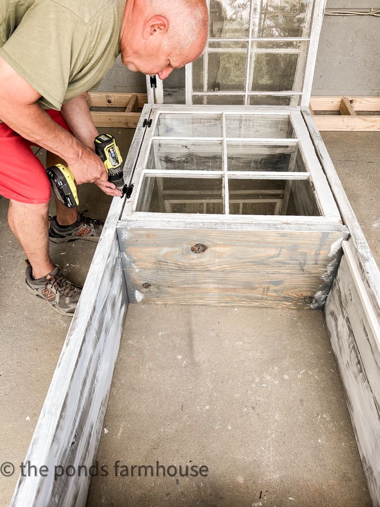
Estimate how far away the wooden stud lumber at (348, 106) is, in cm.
287.3
